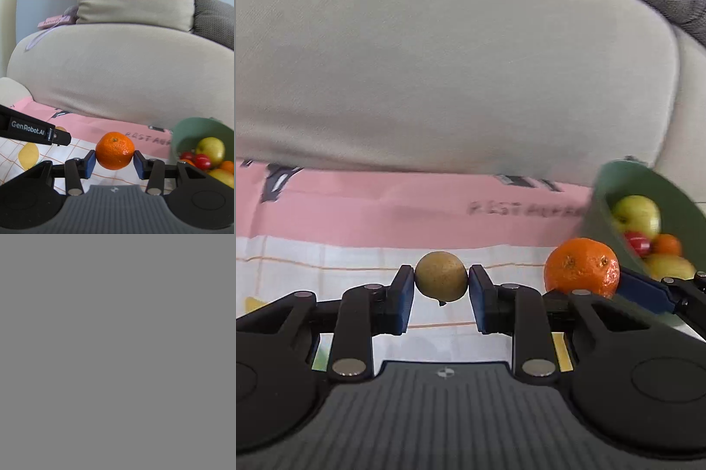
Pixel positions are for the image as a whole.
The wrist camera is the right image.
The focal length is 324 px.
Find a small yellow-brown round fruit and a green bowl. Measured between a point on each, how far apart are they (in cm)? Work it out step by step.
Small yellow-brown round fruit: at (441, 276), depth: about 14.0 cm
Green bowl: at (703, 219), depth: about 30.0 cm
Offset in the image plane: about 31.3 cm
Depth offset = 30.0 - 14.0 = 16.0 cm
Distance = sqrt(offset in the image plane^2 + depth offset^2) = sqrt(31.3^2 + 16.0^2) = 35.2 cm
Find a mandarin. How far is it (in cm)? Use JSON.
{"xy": [581, 268], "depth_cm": 15.3}
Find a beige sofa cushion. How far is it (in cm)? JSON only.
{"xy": [400, 59], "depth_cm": 30.7}
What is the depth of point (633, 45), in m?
0.365
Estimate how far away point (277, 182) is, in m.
0.279
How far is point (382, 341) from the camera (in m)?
0.208
